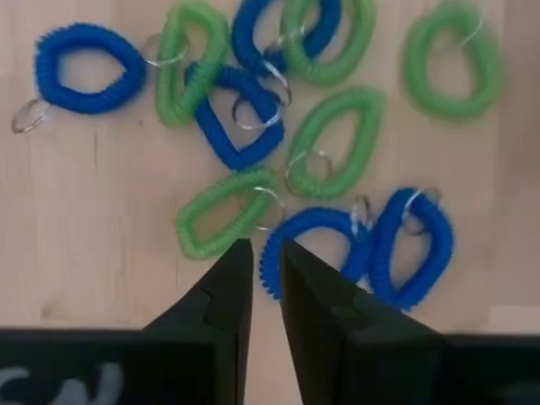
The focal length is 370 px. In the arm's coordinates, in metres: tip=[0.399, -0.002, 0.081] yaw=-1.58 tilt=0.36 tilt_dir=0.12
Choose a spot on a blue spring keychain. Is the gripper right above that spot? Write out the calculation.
Blue spring keychain: at (78, 37)
Where the gripper would land: (260, 239)
Gap right in the image ≈ -0.090 m
Gap up in the image ≈ 0.099 m
Image right, in the arm's axes = (cos(yaw), sin(yaw)) = (cos(-1.58), sin(-1.58)) = (-0.009, -1.000)
Image up, in the arm's axes = (-sin(yaw), cos(yaw)) = (1.000, -0.009)
Move = gap right × image right + gap up × image up = -0.090 × (-0.009, -1.000) + 0.099 × (1.000, -0.009) = (0.100, 0.089) m
Goal = tip + move = (0.399, -0.002) + (0.100, 0.089) = (0.499, 0.087) m
Distance to move = √(0.100² + 0.089²) = 0.134 m
Lined up (within 0.02 m)? 0.134 ≥ 0.02, so no
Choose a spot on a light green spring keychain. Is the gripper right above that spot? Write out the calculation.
Light green spring keychain: at (176, 106)
Where the gripper would land: (260, 239)
Gap right in the image ≈ -0.041 m
Gap up in the image ≈ 0.065 m
Image right, in the arm's axes = (cos(yaw), sin(yaw)) = (cos(-1.58), sin(-1.58)) = (-0.009, -1.000)
Image up, in the arm's axes = (-sin(yaw), cos(yaw)) = (1.000, -0.009)
Move = gap right × image right + gap up × image up = -0.041 × (-0.009, -1.000) + 0.065 × (1.000, -0.009) = (0.065, 0.040) m
Goal = tip + move = (0.399, -0.002) + (0.065, 0.040) = (0.464, 0.038) m
Distance to move = √(0.065² + 0.040²) = 0.076 m
Lined up (within 0.02 m)? 0.076 ≥ 0.02, so no
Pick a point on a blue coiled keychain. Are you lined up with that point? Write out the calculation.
Blue coiled keychain: at (410, 201)
Where the gripper would land: (260, 239)
Gap right in the image ≈ 0.073 m
Gap up in the image ≈ 0.020 m
Image right, in the arm's axes = (cos(yaw), sin(yaw)) = (cos(-1.58), sin(-1.58)) = (-0.009, -1.000)
Image up, in the arm's axes = (-sin(yaw), cos(yaw)) = (1.000, -0.009)
Move = gap right × image right + gap up × image up = 0.073 × (-0.009, -1.000) + 0.020 × (1.000, -0.009) = (0.019, -0.073) m
Goal = tip + move = (0.399, -0.002) + (0.019, -0.073) = (0.418, -0.075) m
Distance to move = √(0.019² + (-0.073)²) = 0.075 m
Lined up (within 0.02 m)? 0.075 ≥ 0.02, so no
